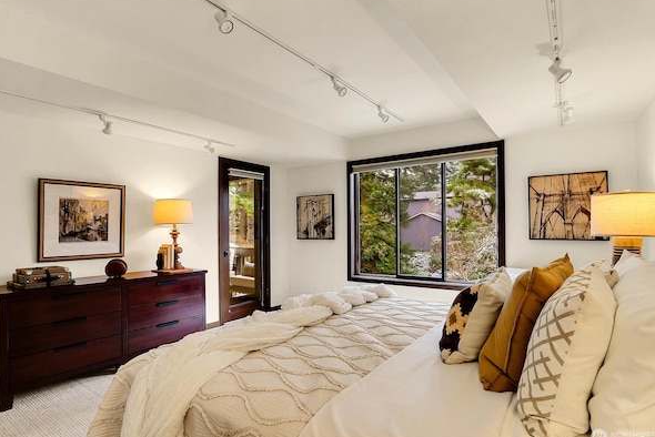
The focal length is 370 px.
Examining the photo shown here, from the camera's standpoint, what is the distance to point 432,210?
4.69 meters

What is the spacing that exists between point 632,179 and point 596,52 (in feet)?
6.56

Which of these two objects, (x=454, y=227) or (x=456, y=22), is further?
(x=454, y=227)

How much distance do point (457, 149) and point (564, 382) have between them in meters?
3.71

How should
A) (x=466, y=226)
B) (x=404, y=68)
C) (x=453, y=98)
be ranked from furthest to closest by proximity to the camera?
(x=466, y=226) → (x=453, y=98) → (x=404, y=68)

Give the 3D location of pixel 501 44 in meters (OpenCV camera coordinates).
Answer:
(0.97, -0.97, 2.08)

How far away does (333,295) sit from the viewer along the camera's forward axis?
2.65 metres

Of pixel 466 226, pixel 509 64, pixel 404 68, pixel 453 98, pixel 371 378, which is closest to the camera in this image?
pixel 371 378

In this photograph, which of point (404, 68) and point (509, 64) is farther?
point (404, 68)

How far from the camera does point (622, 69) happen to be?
2.42 meters

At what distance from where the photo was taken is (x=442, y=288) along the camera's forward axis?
176 inches

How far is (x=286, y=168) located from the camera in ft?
19.0

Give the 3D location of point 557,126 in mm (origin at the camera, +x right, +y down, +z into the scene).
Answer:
(2293, -912, 3724)

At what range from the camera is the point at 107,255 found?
3594mm

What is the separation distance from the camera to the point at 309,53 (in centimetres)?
266

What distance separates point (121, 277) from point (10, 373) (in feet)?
3.36

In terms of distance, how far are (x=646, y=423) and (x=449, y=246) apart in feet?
12.3

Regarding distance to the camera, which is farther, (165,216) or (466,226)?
(466,226)

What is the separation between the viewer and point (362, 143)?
517 centimetres

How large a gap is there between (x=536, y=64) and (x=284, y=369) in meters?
2.33

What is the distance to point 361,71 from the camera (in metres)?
2.97

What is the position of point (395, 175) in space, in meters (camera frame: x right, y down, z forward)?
(0.92, -0.58, 4.99)

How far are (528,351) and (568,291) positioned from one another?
0.23m
